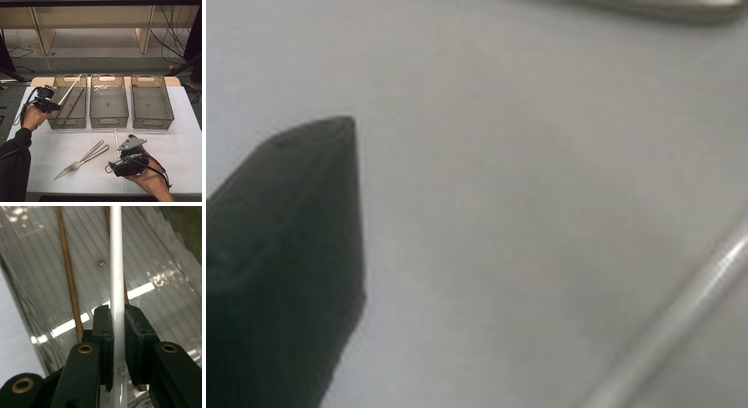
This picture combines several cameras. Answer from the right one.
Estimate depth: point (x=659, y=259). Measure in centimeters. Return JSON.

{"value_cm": 16.3}

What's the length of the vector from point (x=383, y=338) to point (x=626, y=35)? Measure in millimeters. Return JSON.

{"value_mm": 83}

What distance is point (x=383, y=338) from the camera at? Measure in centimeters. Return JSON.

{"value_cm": 16.3}

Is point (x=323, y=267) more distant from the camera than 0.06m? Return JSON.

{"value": true}

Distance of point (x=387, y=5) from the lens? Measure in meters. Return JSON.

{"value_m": 0.187}

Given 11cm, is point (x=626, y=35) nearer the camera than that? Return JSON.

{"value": false}

